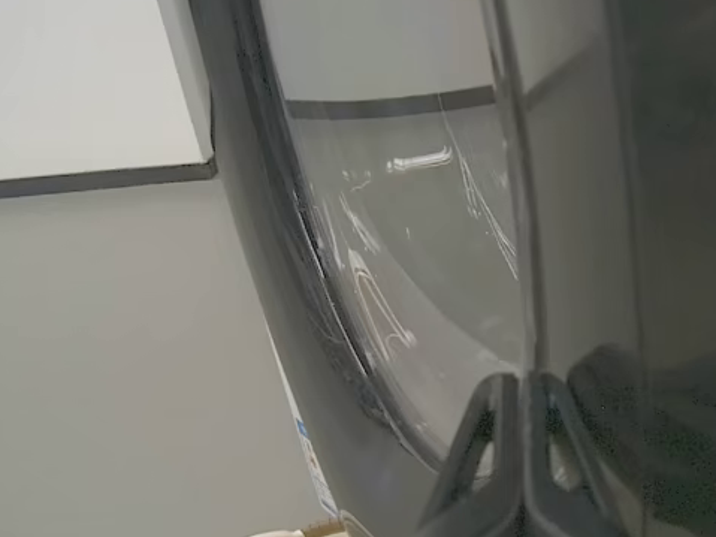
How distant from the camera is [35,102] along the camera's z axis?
1.542 metres

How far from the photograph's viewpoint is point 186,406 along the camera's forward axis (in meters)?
0.911

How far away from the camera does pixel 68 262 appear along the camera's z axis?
4.301 feet

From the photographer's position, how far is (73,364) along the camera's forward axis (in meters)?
1.028

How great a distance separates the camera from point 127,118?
1525 mm

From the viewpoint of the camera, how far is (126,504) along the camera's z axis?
78.9 centimetres

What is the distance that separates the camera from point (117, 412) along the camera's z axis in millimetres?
919

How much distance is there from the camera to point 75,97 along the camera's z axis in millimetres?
1530

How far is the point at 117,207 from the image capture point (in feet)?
4.868
